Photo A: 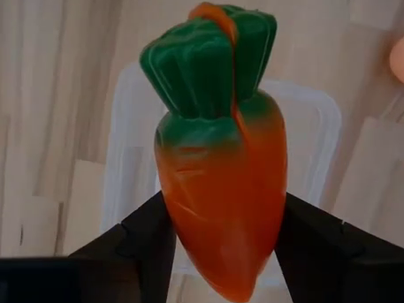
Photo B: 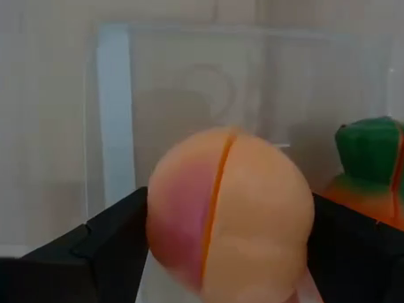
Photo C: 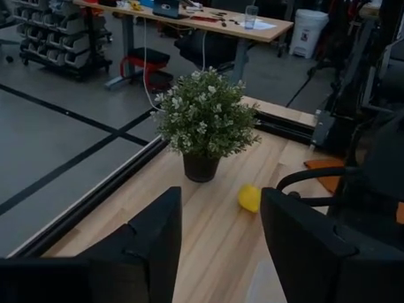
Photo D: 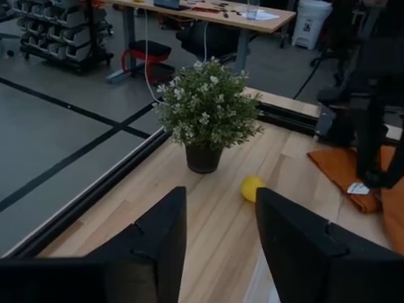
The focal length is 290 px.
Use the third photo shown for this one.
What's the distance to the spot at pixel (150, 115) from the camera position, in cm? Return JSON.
{"estimate_cm": 260.6}
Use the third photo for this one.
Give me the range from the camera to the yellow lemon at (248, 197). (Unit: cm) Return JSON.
{"estimate_cm": 52.8}
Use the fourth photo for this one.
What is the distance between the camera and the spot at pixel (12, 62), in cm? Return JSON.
{"estimate_cm": 324.6}
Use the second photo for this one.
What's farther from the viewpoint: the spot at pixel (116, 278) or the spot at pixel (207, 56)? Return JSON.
{"estimate": "spot at pixel (207, 56)"}
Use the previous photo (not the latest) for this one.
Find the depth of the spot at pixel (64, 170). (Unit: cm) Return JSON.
{"estimate_cm": 190.0}
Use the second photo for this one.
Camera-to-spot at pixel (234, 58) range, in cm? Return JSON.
{"estimate_cm": 11.6}
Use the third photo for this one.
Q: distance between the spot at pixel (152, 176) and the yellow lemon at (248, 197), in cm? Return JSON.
{"estimate_cm": 20.5}
